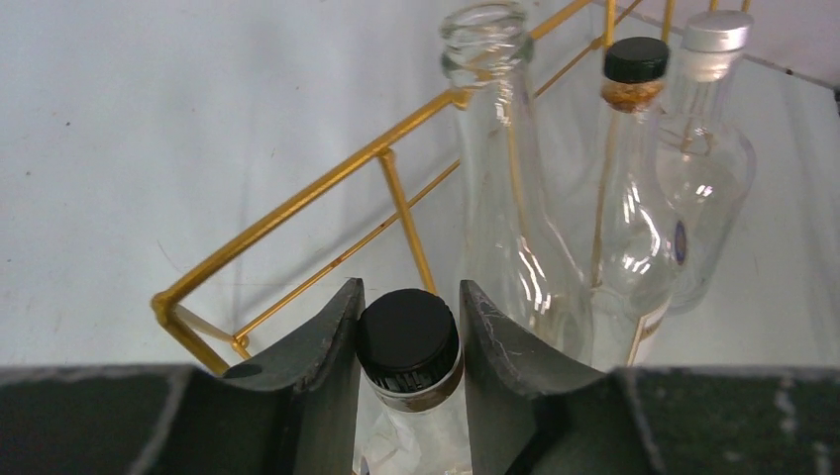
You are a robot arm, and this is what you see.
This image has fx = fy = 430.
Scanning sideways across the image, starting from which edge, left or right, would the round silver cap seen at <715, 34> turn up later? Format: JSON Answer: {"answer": "left"}
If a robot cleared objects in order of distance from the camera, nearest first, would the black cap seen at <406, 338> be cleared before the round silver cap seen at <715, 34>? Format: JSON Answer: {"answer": "yes"}
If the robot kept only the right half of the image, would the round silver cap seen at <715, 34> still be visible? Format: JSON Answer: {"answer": "yes"}
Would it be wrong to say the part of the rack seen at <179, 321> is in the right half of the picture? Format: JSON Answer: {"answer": "yes"}
